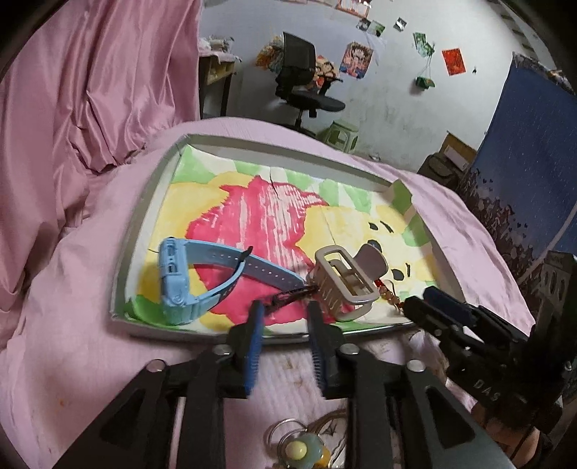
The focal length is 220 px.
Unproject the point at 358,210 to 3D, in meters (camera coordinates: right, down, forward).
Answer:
(0.105, -0.059, 0.303)

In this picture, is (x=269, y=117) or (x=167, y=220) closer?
(x=167, y=220)

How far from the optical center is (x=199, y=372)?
63 millimetres

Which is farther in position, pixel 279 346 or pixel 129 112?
pixel 129 112

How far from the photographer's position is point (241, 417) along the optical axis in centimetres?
10.1

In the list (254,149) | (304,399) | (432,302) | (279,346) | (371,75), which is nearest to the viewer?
(304,399)

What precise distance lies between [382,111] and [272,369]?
2.446 metres

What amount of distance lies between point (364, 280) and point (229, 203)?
153mm

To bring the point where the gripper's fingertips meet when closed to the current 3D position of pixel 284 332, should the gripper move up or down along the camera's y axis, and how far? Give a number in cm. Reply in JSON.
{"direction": "down", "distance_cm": 2.3}

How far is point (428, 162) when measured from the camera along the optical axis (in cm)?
127.9

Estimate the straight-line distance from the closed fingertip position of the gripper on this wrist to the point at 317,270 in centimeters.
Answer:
6.1

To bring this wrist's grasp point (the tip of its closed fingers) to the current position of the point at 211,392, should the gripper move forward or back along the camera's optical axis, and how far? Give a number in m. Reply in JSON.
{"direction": "back", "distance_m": 0.076}

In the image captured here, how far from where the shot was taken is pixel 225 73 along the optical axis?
1181 millimetres

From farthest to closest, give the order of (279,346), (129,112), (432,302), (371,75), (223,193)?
(371,75) > (129,112) > (223,193) > (432,302) > (279,346)

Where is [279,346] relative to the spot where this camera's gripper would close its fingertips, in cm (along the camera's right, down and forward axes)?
(-0.4, 3.1, 1.3)

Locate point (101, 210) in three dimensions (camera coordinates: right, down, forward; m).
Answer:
(-0.203, -0.045, 0.179)

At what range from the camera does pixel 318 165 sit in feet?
1.044

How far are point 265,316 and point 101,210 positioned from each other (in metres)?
0.213

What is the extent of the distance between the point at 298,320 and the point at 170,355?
9.6 cm

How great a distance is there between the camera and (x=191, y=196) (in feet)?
0.708

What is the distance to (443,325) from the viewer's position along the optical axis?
0.123 m

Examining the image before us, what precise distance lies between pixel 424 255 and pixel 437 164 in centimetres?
142.3

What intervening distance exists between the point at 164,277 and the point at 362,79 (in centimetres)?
230.3

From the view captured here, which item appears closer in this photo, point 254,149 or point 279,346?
point 279,346

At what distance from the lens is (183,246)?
13.3 cm

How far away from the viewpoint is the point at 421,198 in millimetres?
459

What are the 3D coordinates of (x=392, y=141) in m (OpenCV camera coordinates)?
(1.186, -1.218, 2.045)
